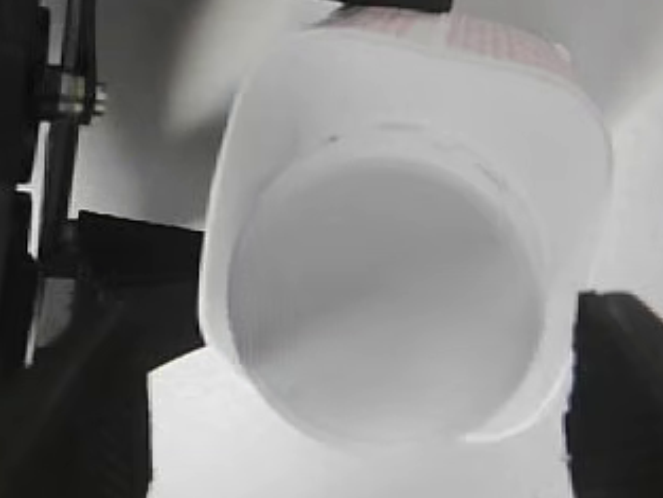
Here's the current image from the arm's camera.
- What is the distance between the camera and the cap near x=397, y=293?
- 12.4 cm or so.
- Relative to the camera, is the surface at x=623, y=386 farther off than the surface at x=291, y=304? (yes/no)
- No.
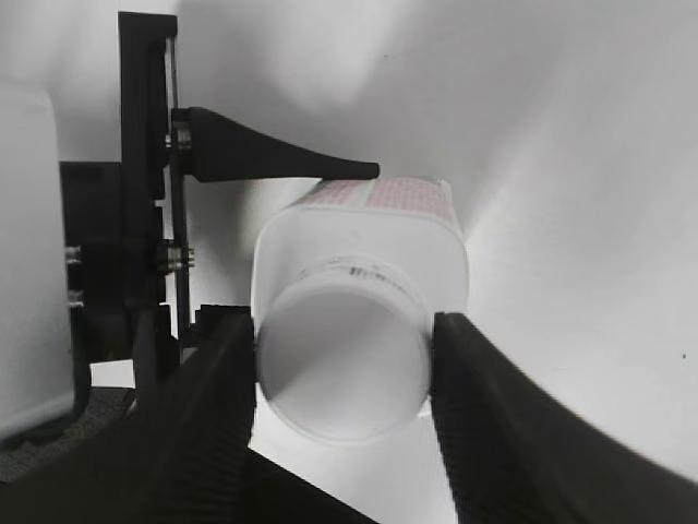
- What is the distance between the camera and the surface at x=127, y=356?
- 17.4 cm or so.
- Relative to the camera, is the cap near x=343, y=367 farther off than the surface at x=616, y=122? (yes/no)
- No.
